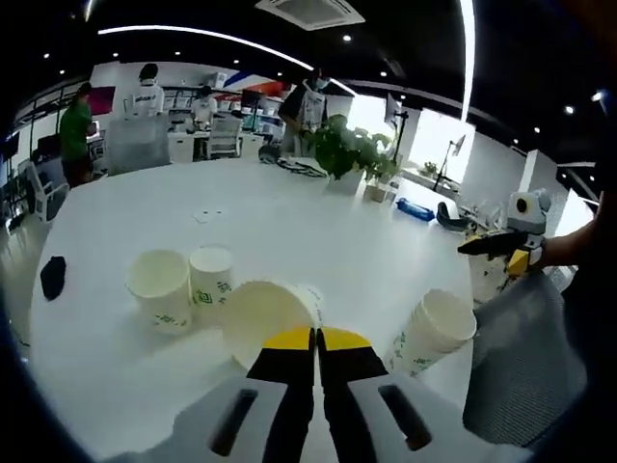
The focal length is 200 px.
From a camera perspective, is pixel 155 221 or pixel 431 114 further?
pixel 431 114

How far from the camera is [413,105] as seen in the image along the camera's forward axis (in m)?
4.486

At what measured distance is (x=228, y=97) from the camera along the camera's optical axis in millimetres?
4306

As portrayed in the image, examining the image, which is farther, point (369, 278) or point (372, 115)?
point (372, 115)

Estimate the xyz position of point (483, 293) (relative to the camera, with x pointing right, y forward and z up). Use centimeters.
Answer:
(199.0, 167.9, -73.2)

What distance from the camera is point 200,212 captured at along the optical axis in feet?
1.430

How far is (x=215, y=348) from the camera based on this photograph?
0.181 m

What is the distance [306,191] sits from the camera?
2.435ft

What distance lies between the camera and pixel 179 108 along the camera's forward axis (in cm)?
340.1

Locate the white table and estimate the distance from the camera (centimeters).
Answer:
(289,217), 51.3 centimeters

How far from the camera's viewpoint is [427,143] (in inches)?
176.75

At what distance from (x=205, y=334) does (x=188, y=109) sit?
17.790 feet

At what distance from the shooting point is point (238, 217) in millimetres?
457

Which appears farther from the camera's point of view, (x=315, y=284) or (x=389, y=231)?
(x=389, y=231)

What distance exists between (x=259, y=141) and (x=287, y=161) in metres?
2.295

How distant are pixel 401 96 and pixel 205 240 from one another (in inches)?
240.90

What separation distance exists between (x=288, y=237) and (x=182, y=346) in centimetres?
30.0

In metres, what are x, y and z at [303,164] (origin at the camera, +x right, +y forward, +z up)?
(-0.060, 1.149, 0.389)
